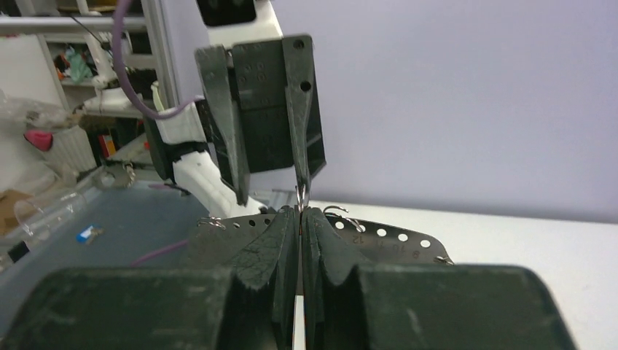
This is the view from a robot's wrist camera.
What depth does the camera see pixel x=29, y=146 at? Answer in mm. Depth: 2220 millimeters.
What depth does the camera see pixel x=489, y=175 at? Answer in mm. Depth: 693 millimeters.
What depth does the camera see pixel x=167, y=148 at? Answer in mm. Depth: 541 millimeters.
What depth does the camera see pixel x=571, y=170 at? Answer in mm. Depth: 666 millimeters.
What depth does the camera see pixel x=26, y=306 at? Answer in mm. Depth: 32 millimeters.
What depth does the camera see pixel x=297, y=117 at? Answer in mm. Depth: 209 millimeters.
